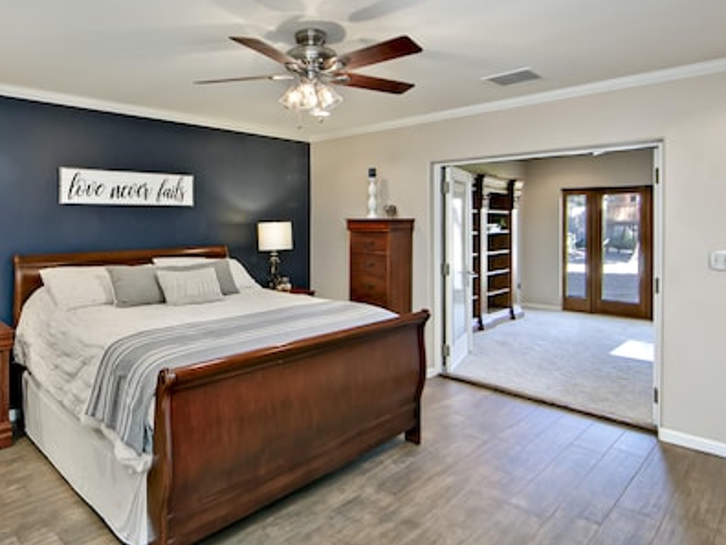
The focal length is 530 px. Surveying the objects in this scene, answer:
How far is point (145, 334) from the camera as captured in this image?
2648mm

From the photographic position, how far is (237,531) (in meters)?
2.53

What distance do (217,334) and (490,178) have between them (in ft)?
20.3

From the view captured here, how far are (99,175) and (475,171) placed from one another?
5.42 meters

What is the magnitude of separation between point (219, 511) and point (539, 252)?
802cm

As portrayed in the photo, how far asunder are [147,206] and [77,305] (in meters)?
1.37

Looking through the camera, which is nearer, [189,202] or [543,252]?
[189,202]

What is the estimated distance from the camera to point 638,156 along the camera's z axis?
8.33 metres

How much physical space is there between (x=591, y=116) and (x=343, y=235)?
264cm

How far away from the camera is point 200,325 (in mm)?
2939

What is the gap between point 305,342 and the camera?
2.70 metres

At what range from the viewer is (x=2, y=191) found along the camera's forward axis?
3.60 meters

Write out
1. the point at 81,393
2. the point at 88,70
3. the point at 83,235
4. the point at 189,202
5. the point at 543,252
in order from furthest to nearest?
the point at 543,252 > the point at 189,202 > the point at 83,235 > the point at 88,70 > the point at 81,393

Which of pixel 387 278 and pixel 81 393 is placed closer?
pixel 81 393

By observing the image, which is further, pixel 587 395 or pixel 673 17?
pixel 587 395

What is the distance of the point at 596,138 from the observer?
4.15m

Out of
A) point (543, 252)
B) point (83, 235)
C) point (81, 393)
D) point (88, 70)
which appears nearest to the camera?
point (81, 393)

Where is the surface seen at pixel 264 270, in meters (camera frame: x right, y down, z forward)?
(-1.09, -0.01, 5.64)

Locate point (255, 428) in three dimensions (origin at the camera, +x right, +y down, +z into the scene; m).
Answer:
(-0.53, 0.76, 2.49)

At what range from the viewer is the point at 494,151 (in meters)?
4.64

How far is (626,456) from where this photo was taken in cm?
367

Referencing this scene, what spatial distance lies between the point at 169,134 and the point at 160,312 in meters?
2.09

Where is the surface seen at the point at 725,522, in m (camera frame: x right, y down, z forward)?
(1.80, 1.26, 2.92)
